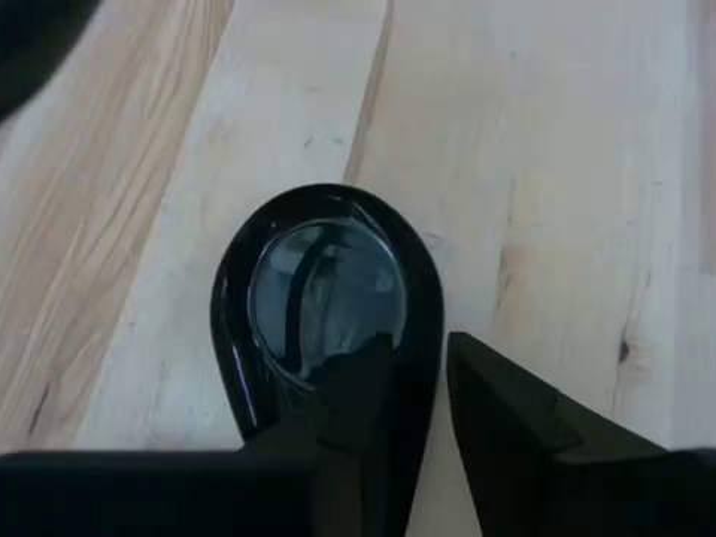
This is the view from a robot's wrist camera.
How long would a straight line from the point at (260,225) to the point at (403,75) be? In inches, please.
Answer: Approx. 2.5 inches
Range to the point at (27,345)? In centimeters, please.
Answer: Approx. 11.5 centimeters
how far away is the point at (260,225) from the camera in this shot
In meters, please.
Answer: Approx. 0.112 meters
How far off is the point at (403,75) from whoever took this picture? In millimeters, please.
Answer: Approx. 138 millimeters
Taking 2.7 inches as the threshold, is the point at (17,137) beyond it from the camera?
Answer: Yes
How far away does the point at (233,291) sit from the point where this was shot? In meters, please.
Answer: Approx. 0.109 meters
